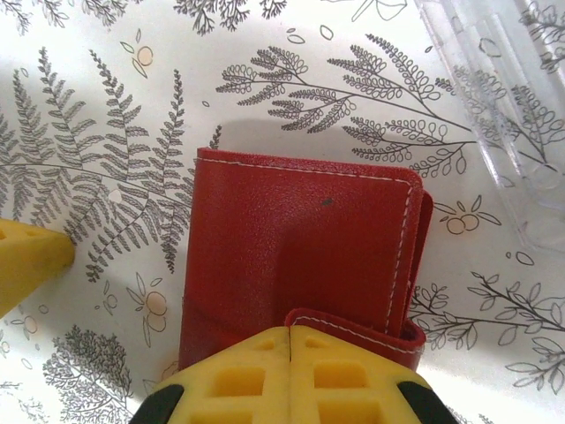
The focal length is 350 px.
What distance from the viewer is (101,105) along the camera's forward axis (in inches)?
5.65

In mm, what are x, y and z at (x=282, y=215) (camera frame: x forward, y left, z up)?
(99, 1, -1)

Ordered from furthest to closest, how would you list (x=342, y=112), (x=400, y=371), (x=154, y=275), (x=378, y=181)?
(x=154, y=275) → (x=342, y=112) → (x=378, y=181) → (x=400, y=371)

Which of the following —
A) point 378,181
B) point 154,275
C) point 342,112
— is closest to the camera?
point 378,181

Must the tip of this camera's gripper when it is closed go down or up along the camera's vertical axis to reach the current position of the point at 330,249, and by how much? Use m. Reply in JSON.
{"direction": "up", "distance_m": 0.025}

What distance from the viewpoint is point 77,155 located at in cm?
15.1

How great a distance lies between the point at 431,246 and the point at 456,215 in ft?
0.040

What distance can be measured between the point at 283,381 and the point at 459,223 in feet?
0.234

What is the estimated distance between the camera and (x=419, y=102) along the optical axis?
0.103 meters

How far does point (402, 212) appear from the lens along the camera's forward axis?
0.088m

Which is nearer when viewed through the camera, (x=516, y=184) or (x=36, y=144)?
(x=516, y=184)

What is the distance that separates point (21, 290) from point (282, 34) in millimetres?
149

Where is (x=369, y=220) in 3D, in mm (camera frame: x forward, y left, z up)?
(91, -22, -2)

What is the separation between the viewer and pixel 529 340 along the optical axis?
100 millimetres

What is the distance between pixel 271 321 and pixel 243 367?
3.5 cm

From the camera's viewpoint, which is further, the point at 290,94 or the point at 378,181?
the point at 290,94

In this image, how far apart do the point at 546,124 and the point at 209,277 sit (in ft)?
0.356

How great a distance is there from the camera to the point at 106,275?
15.2cm

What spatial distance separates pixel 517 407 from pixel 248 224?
98mm

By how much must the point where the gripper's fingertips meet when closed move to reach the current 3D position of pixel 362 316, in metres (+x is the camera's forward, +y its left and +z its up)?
(0.001, -0.020, 0.007)

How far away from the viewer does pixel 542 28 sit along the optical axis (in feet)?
0.300

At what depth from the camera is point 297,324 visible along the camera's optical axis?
9.8cm

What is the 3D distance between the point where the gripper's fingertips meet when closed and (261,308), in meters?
0.016

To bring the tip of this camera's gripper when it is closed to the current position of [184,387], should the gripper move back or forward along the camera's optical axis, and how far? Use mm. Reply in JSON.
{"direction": "back", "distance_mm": 30}

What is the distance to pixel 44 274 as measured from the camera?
15.1 cm

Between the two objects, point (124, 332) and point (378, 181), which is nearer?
point (378, 181)

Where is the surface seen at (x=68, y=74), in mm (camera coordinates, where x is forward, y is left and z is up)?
(148, 94, 59)
